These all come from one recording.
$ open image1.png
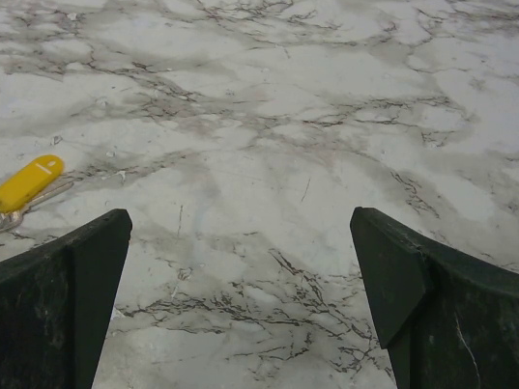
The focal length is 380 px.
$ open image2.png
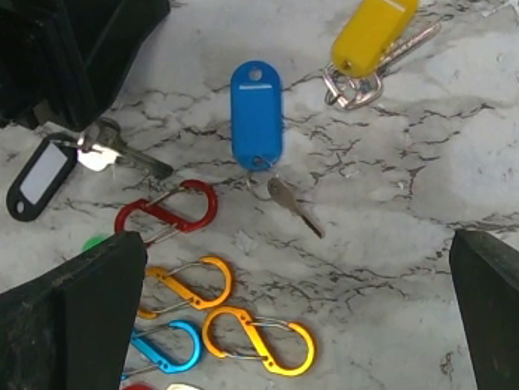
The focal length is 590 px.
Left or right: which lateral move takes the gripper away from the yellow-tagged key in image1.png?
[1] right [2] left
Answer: 1
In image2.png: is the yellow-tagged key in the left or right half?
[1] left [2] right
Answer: 2
